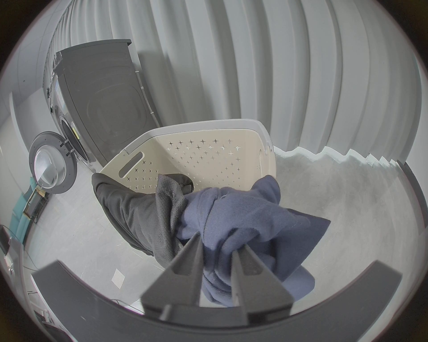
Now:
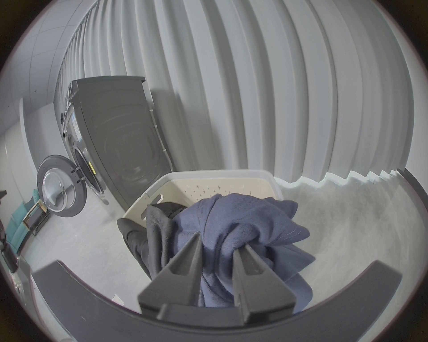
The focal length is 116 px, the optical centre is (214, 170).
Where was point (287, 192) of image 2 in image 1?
[281, 160]
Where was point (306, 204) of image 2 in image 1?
[301, 173]
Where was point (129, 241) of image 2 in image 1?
[99, 196]
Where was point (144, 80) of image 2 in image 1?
[130, 42]
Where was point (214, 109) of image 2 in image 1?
[206, 68]
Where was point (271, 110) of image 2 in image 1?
[269, 70]
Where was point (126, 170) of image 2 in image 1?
[110, 132]
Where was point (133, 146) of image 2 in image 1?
[117, 108]
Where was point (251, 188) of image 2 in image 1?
[238, 140]
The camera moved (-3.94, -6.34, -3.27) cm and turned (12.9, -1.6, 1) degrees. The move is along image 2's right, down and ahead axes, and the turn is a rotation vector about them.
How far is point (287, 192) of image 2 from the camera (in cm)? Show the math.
Match in image 1: (281, 160)
Lens distortion: too large to triangulate
Depth by eye ≈ 67.8 cm
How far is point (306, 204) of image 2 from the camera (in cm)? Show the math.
Match in image 1: (301, 173)
Lens distortion: too large to triangulate
Depth by eye ≈ 55.1 cm
